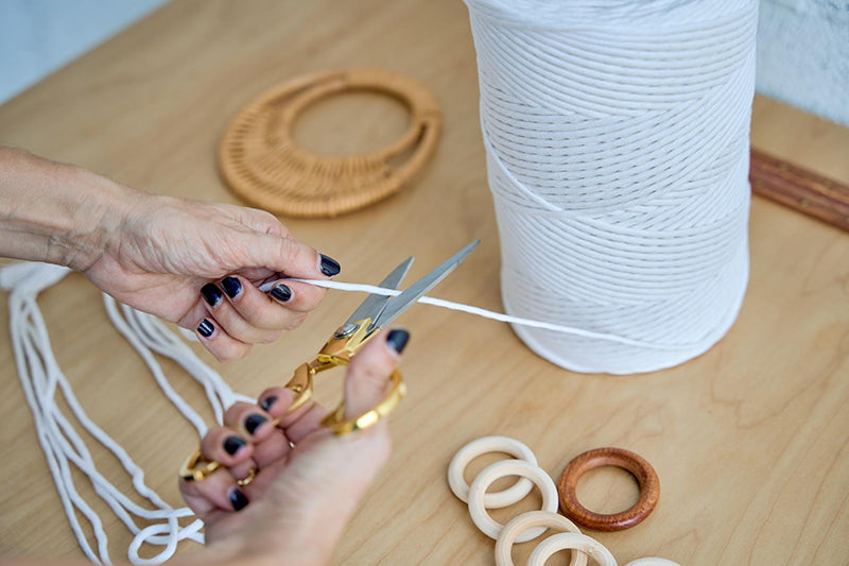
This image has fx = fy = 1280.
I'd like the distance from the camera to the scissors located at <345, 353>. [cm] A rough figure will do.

approx. 59 cm

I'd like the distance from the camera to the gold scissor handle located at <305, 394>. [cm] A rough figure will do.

approx. 58 cm

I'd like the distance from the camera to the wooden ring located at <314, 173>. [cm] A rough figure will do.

approx. 84 cm

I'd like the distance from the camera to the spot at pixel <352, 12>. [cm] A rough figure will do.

approx. 100 cm

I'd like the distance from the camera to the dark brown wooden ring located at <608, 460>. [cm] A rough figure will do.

approx. 65 cm

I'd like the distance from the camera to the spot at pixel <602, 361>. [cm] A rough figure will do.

approx. 69 cm

